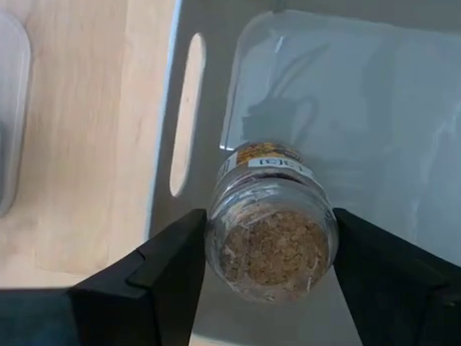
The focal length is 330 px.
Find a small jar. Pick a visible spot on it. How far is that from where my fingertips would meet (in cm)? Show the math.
Where the fingertips would meet: at (266, 228), depth ~ 11.0 cm
Small jar: at (270, 234), depth ~ 8.5 cm
Forward = object depth - fingertip depth = 8.5 - 11.0 = -2.5 cm
Right of the fingertips ~ -0.1 cm
Down from the fingertips ~ -0.3 cm
Distance = sqrt(forward**2 + right**2 + down**2) = sqrt((-2.5)**2 + (-0.1)**2 + (-0.3)**2) = 2.5 cm
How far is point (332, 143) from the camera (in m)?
0.17
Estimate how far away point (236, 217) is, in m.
0.09
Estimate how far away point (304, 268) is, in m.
0.09
